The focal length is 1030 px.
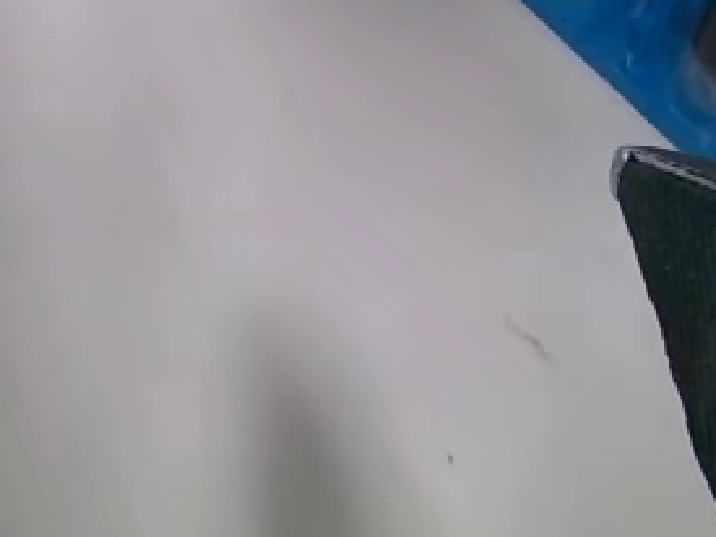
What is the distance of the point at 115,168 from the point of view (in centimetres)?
22.2

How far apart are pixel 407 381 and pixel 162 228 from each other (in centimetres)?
5.9

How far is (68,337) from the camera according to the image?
0.194 metres

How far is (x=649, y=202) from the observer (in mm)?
102

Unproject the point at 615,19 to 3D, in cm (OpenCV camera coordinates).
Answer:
(6.4, -6.3, 26.8)

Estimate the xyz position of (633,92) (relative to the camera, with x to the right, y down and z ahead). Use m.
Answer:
(0.066, -0.043, 0.262)

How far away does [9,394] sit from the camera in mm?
184

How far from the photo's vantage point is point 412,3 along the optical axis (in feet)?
0.926

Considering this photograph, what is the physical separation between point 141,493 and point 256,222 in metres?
0.066

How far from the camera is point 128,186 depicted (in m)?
0.219

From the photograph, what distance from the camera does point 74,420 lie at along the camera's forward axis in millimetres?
183

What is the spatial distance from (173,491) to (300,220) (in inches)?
2.67

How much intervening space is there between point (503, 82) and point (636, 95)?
0.102 feet

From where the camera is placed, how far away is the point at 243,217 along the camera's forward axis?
0.220 meters

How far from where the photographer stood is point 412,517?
184mm

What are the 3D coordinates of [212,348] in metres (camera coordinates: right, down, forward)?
(-0.028, 0.015, 0.198)
